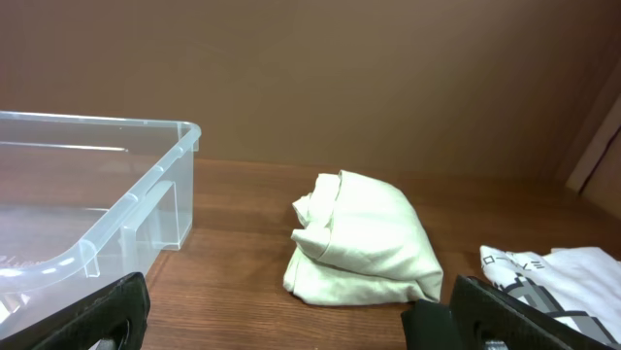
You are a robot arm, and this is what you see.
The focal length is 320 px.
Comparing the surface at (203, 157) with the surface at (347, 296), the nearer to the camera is the surface at (347, 296).
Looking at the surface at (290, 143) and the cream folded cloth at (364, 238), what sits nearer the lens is the cream folded cloth at (364, 238).
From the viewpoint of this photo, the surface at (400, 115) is 23.0 inches away.
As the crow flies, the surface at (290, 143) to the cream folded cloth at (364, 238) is 12.8 inches.
